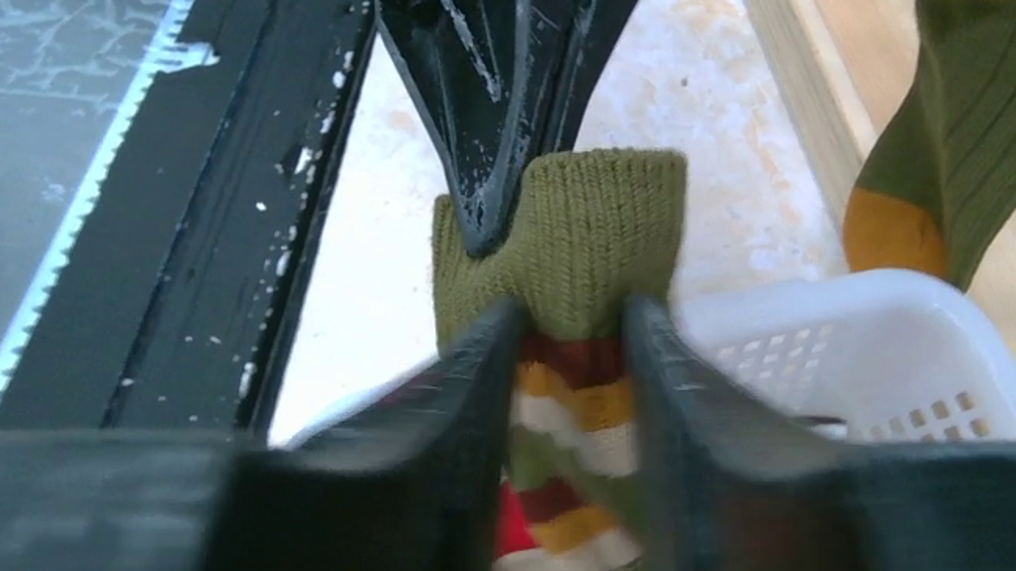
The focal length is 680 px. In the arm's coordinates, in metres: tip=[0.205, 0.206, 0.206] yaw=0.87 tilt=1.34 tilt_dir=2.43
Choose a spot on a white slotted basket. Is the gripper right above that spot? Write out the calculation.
White slotted basket: pixel (865, 348)
Spot straight below the gripper: (573, 317)
Offset right in the picture ≈ 0.120 m
Offset up in the picture ≈ 0.030 m, ignoring height (the point only appears below the landing spot because of the viewpoint)
Picture right, in the arm's axes = (cos(yaw), sin(yaw)) = (cos(0.87), sin(0.87)) = (0.645, 0.764)
Picture up, in the arm's axes = (-sin(yaw), cos(yaw)) = (-0.764, 0.645)
Move = offset right * picture right + offset up * picture up = 0.120 * (0.645, 0.764) + 0.030 * (-0.764, 0.645) = (0.054, 0.111) m
Target = tip + move = (0.205, 0.206) + (0.054, 0.111) = (0.259, 0.317) m
Distance to move = sqrt(0.054^2 + 0.111^2) = 0.123 m
Lined up (within 0.02 m)? 0.123 >= 0.02, so no
